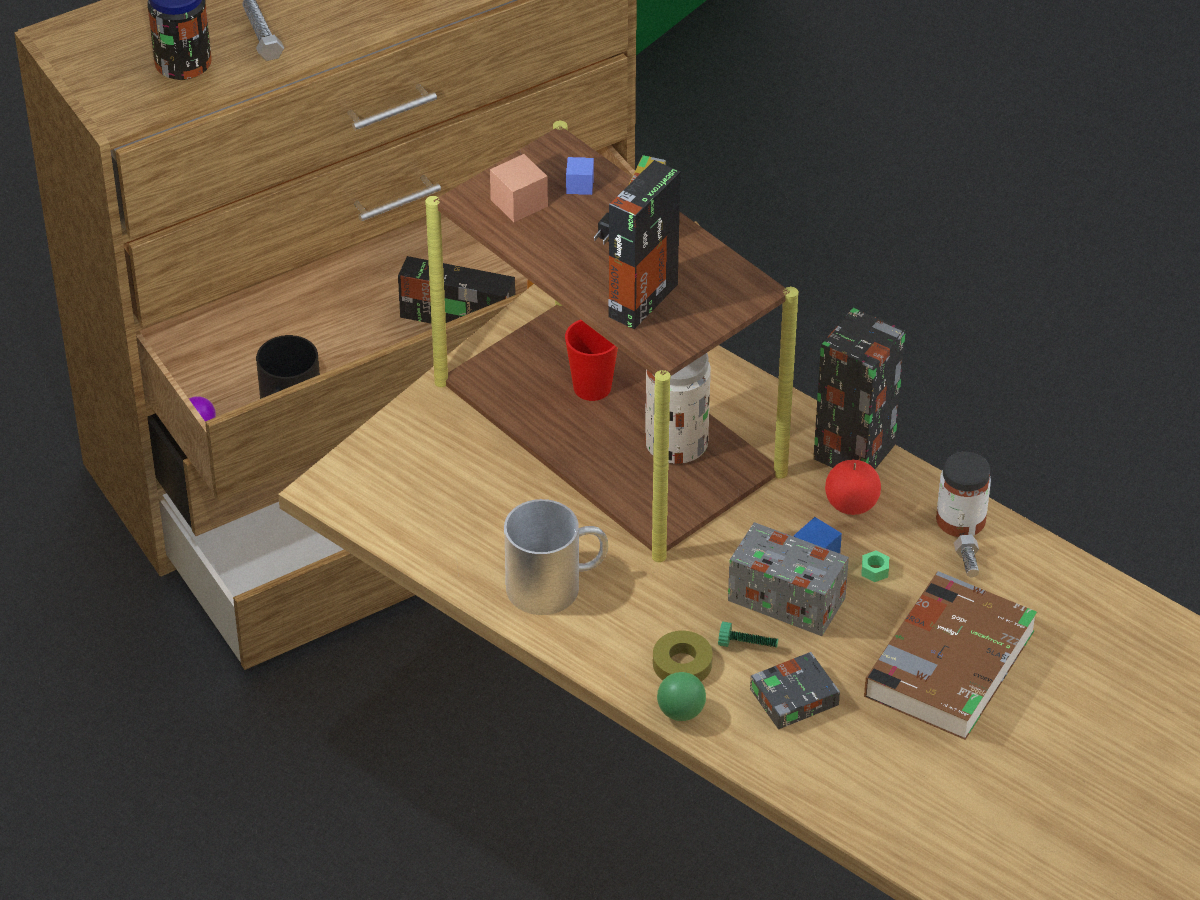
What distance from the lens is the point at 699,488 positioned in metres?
4.136

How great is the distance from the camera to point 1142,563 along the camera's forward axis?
502.5cm

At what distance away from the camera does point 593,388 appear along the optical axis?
4.221 m

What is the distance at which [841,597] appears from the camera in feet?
13.139

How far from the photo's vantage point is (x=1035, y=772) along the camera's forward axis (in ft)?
12.602

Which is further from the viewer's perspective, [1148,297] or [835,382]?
[1148,297]

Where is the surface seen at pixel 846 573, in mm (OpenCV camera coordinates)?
(293, 147, 3988)

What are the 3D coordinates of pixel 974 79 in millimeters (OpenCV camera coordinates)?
(647, -640, 5804)

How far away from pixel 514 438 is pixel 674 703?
19.72 inches

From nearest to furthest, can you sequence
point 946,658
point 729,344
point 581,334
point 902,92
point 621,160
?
1. point 946,658
2. point 581,334
3. point 621,160
4. point 729,344
5. point 902,92

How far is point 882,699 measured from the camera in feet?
12.820

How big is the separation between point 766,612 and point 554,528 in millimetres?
272

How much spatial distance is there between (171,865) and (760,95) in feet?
6.091

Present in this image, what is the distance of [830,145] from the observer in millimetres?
5684

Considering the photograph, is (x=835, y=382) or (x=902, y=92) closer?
(x=835, y=382)

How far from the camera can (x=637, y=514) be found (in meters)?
4.106

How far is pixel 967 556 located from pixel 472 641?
108.5 centimetres

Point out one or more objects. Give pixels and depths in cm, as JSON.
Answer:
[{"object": "block", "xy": [579, 175], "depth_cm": 404.1}]
